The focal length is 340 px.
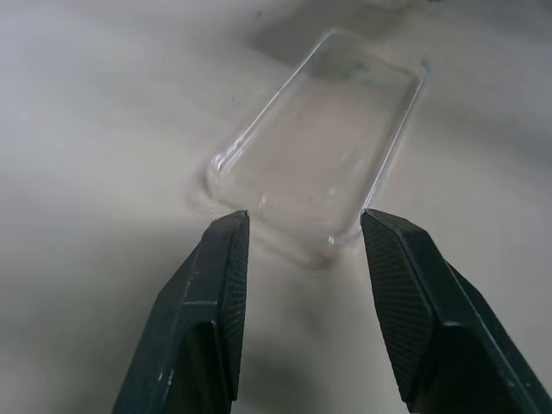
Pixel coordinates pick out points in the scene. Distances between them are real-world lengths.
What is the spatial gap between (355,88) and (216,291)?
0.14 metres

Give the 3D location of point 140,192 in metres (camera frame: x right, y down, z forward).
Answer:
(-0.048, -0.005, 0.119)

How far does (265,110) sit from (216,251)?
9.5cm

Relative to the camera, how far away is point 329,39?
18.9 cm

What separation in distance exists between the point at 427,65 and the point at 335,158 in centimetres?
9.2

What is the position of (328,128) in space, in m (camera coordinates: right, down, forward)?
(0.023, -0.035, 0.151)

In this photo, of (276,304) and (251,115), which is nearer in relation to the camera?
(276,304)

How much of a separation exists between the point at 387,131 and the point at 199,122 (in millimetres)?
82

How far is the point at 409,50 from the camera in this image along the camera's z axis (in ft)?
0.62

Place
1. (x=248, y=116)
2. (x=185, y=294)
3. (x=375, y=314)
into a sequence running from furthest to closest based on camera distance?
(x=248, y=116) > (x=375, y=314) > (x=185, y=294)

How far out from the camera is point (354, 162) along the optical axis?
14.0cm

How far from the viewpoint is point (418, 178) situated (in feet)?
0.44

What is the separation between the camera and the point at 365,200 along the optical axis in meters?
0.13

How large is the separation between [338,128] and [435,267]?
0.10 meters

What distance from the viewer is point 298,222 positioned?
120 millimetres

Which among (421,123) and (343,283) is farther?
(421,123)

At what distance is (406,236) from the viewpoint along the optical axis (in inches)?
2.97

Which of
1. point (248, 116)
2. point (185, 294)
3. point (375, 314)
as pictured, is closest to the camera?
point (185, 294)

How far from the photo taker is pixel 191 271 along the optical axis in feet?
0.23

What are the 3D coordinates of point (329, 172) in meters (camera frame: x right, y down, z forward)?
(0.021, -0.014, 0.136)

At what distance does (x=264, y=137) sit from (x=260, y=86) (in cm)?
3.2

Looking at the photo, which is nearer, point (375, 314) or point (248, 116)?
point (375, 314)

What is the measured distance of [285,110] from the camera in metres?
0.15
